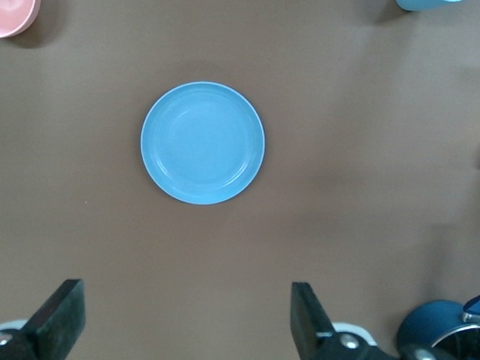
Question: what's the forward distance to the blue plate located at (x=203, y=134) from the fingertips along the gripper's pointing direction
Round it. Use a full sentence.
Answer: Counting only the direction the gripper points, the blue plate located at (x=203, y=134) is ahead of the jaw tips by 0.43 meters.

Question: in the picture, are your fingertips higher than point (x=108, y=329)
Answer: Yes.

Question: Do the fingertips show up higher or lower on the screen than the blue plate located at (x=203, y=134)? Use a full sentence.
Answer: In the picture, the fingertips appear lower than the blue plate located at (x=203, y=134).

